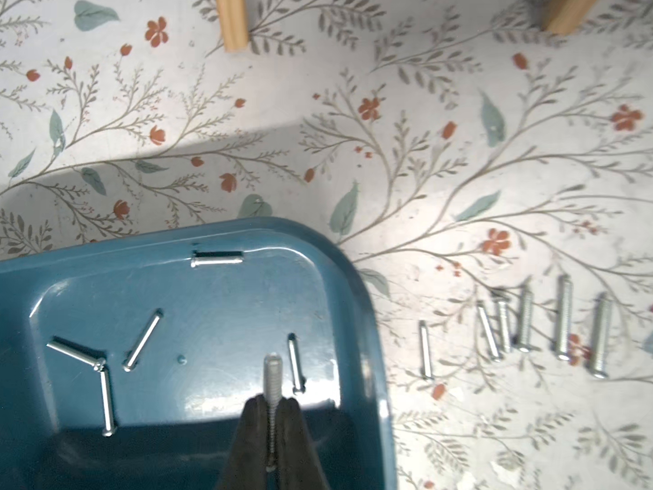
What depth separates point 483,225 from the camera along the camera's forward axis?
20.2 centimetres

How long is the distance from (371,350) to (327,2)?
186 mm

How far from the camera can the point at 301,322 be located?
0.20 metres

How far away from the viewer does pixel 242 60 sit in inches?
7.27

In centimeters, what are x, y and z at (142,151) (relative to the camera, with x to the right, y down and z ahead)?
(-12.3, -5.9, 18.6)

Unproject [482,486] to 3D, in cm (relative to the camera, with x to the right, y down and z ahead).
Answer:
(9.8, 14.5, 21.9)

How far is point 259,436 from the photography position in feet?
0.25

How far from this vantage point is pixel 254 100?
18.8cm

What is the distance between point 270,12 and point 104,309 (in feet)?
0.70

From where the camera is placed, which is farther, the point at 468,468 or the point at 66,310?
the point at 468,468

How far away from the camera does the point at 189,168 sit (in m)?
0.19

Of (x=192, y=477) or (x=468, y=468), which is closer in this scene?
(x=192, y=477)

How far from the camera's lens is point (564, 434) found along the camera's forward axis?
217 millimetres

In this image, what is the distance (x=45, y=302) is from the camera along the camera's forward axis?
19.0 centimetres

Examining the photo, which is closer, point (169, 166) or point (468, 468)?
point (169, 166)

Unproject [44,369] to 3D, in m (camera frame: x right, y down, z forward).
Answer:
(-0.206, 0.085, 0.193)

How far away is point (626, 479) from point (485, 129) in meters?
0.22

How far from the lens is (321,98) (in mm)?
190

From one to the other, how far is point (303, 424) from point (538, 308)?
18.4 cm

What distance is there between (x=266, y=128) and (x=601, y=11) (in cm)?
19.5

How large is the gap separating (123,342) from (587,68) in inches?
12.84
